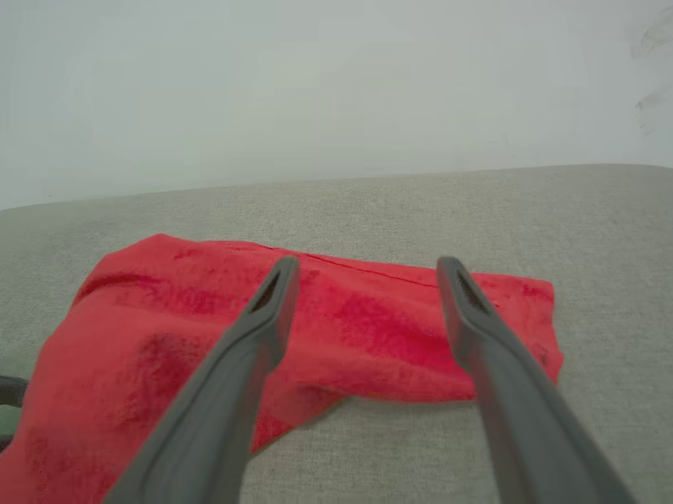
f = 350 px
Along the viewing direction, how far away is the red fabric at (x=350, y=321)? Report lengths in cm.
The red fabric at (x=350, y=321) sits about 20.3 cm away.
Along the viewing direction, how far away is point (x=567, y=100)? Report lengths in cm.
Point (x=567, y=100) sits about 47.4 cm away.
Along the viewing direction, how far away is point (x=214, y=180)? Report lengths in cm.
Point (x=214, y=180) sits about 66.2 cm away.
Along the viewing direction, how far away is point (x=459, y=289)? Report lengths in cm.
Point (x=459, y=289) sits about 8.7 cm away.
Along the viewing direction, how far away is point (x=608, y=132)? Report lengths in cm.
Point (x=608, y=132) sits about 48.8 cm away.
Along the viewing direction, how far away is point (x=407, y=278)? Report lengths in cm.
Point (x=407, y=278) sits about 24.1 cm away.
